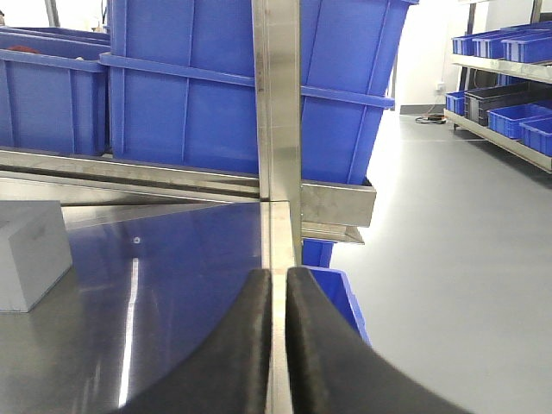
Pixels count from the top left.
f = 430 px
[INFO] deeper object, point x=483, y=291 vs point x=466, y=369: point x=483, y=291
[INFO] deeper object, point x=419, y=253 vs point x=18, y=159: point x=419, y=253
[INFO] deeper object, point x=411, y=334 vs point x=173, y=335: point x=411, y=334
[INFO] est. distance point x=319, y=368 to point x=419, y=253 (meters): 2.15
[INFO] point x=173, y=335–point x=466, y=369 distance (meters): 1.30
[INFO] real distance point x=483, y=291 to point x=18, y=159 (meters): 1.73
